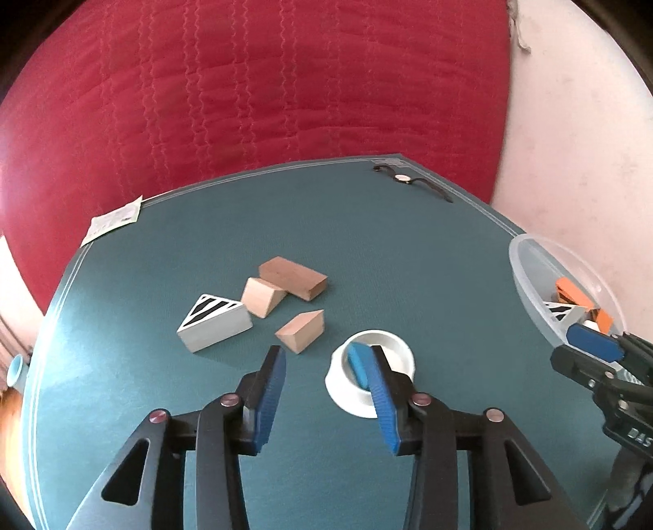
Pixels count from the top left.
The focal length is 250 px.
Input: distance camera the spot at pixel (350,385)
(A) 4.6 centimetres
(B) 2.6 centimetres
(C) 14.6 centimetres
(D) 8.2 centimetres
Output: (C) 14.6 centimetres
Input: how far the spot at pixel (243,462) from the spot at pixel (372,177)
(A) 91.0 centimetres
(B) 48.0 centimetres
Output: (B) 48.0 centimetres
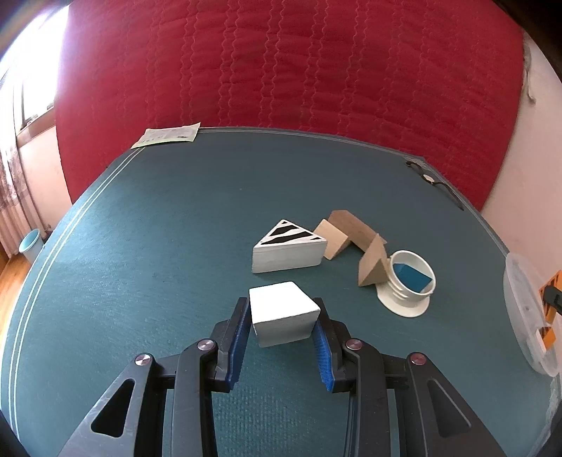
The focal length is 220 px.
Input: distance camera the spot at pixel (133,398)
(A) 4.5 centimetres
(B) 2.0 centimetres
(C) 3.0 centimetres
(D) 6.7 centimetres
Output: (A) 4.5 centimetres
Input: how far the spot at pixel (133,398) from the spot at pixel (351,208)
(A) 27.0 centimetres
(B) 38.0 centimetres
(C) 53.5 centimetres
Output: (A) 27.0 centimetres
